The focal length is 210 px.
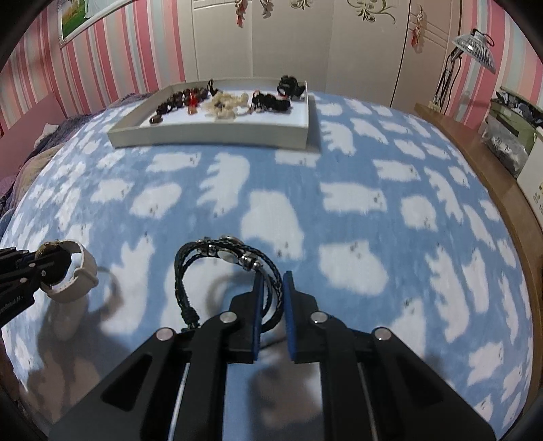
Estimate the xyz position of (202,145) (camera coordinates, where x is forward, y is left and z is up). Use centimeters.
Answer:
(26.0, 9.5, 10.6)

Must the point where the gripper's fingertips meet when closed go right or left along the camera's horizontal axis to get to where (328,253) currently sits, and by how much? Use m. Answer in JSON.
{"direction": "right", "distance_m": 0.046}

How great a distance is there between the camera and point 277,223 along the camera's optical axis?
185 mm

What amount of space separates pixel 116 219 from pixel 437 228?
1.167 ft

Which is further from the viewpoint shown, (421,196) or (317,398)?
(421,196)

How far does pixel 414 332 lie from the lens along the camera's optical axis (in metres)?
0.121

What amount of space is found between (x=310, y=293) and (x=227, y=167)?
0.533 ft

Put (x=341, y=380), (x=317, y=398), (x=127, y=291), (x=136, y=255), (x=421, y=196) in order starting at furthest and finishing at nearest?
(x=421, y=196) > (x=136, y=255) > (x=127, y=291) > (x=317, y=398) > (x=341, y=380)

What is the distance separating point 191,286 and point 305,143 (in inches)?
8.05

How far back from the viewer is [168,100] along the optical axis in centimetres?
35.0

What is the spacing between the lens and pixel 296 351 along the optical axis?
0.062 meters

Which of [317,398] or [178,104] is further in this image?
[178,104]

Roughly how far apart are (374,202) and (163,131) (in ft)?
0.938

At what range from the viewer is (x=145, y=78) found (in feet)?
4.274

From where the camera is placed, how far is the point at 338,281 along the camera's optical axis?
0.152 m

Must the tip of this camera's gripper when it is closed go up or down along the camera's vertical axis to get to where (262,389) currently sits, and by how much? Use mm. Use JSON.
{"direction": "down", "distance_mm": 72}

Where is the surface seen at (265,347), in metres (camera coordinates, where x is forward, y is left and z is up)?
(0.122, 0.004, -0.084)

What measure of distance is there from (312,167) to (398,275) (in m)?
0.150

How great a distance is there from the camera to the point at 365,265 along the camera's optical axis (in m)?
0.160

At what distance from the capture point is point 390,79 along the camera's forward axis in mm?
806

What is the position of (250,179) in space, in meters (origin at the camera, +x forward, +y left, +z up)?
(0.218, 0.023, 0.046)

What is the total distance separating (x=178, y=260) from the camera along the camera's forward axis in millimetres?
119

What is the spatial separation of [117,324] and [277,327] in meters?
0.129

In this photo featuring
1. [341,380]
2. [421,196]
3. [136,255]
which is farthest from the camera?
[421,196]

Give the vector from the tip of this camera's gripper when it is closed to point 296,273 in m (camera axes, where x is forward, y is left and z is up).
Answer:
(0.027, -0.018, -0.002)

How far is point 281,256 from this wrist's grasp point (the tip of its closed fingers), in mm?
37
